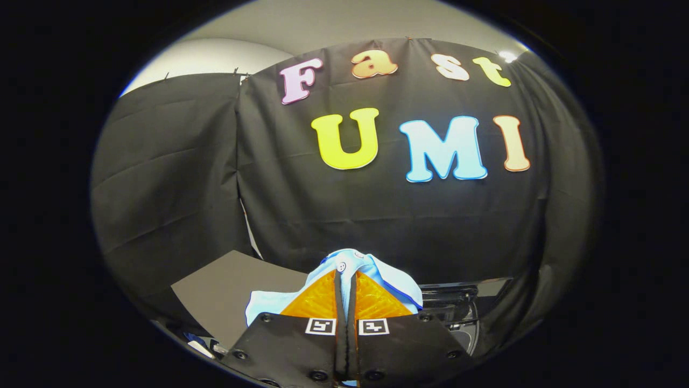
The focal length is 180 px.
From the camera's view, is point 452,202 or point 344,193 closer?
point 452,202

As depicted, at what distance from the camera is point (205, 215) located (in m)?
0.66

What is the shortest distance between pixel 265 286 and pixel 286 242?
0.64 meters

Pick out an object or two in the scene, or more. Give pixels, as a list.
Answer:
- light blue buttoned cloth garment (377,272)

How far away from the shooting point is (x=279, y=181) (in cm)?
86.3

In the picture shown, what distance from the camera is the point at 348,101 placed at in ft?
2.31

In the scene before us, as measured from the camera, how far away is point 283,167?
0.85 meters

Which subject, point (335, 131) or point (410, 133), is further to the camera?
point (335, 131)

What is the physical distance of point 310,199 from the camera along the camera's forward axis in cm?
87.1

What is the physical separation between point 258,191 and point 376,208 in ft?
2.04

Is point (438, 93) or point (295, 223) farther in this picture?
point (295, 223)

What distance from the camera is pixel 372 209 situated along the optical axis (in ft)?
2.62

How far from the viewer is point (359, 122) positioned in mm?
716

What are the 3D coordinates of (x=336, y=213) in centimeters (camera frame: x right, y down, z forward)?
(-6.0, 6.5, 85.9)

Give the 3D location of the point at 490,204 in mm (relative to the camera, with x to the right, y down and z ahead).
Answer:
(610, 15, 579)

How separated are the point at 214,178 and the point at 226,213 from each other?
21.9 cm

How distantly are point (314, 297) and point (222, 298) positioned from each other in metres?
0.35

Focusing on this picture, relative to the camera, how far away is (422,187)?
2.265 ft
